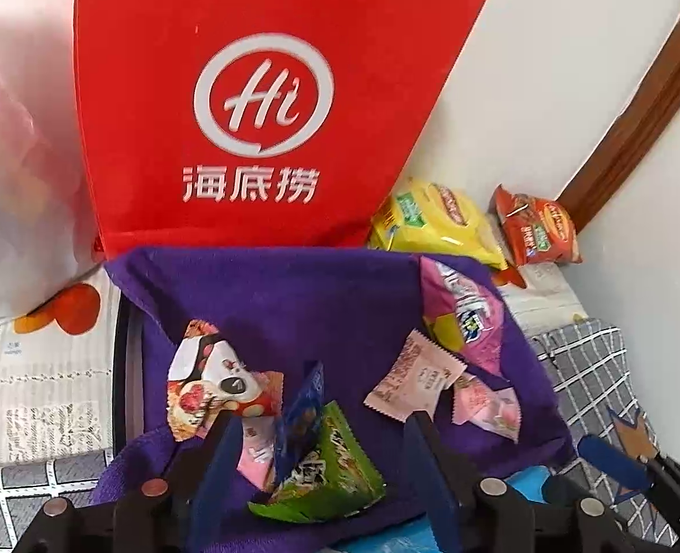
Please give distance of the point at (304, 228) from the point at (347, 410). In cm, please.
It comes to 14.3 cm.
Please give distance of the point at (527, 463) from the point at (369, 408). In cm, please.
It comes to 13.1 cm.
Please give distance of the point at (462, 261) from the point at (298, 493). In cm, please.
It comes to 27.4 cm.
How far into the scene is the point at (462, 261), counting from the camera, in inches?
The point at (462, 261) sits about 13.8 in away.
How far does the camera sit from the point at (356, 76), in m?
Depth: 0.197 m.
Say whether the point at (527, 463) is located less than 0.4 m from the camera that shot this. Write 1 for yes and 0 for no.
1
